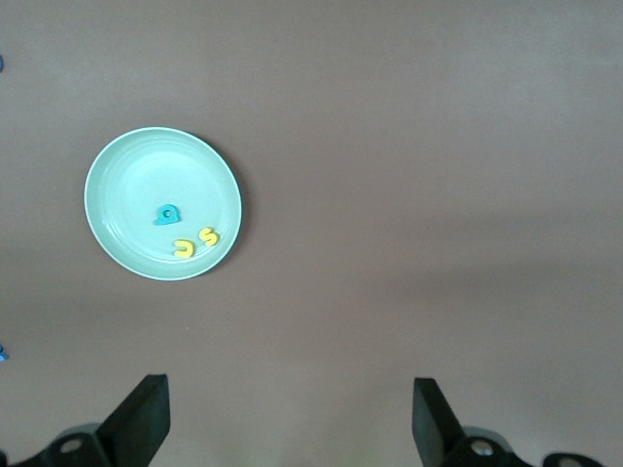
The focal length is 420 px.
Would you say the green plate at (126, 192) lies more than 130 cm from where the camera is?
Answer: no
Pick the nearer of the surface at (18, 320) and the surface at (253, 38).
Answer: surface at (253, 38)
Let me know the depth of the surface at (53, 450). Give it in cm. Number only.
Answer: 10.4
